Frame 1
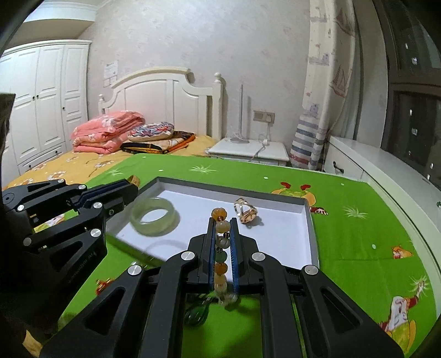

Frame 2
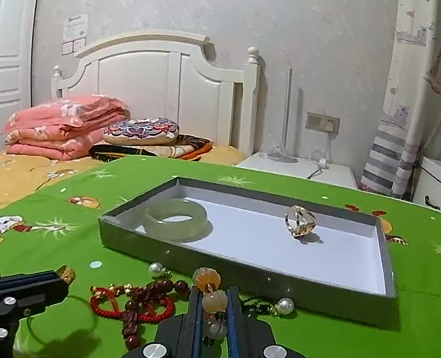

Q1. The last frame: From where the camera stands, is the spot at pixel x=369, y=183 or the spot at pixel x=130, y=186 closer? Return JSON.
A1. {"estimate": "spot at pixel x=130, y=186"}

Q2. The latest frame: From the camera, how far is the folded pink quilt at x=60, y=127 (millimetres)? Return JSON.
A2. {"estimate_mm": 1312}

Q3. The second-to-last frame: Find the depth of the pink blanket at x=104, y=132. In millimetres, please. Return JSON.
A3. {"estimate_mm": 1098}

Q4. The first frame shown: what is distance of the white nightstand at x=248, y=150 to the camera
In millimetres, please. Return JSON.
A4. {"estimate_mm": 1110}

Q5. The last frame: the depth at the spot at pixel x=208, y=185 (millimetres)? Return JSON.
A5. {"estimate_mm": 413}

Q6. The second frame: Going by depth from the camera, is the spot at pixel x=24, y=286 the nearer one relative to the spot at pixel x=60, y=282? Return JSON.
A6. {"estimate": true}

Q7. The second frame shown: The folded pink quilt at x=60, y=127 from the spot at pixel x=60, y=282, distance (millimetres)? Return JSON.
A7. {"estimate_mm": 1392}

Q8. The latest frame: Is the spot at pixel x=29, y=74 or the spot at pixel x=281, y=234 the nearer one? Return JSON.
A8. {"estimate": "spot at pixel x=281, y=234"}

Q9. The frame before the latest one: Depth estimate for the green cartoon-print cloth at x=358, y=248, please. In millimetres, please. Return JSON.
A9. {"estimate_mm": 188}

